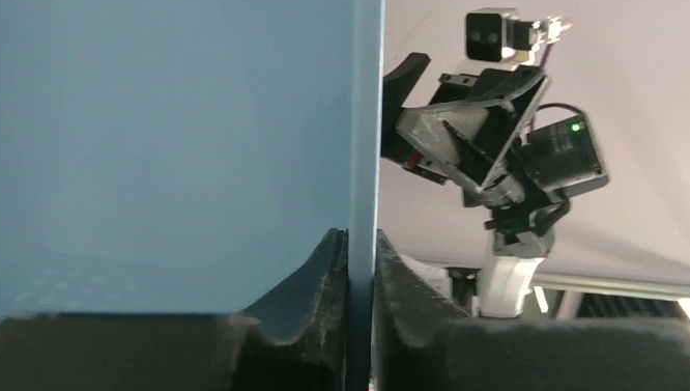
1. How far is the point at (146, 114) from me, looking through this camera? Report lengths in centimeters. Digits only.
19.4
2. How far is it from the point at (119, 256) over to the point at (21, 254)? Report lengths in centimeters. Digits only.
4.9
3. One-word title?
Robotics
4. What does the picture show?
A smooth light blue object fills the left side of a close-up view, with dark gripper fingers along the bottom and another robot arm against a pale background on the right.
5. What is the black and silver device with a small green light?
It is the gripper end of a robot arm.
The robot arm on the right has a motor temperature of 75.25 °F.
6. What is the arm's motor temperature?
The arm's motor temperature is 75.25 °F.
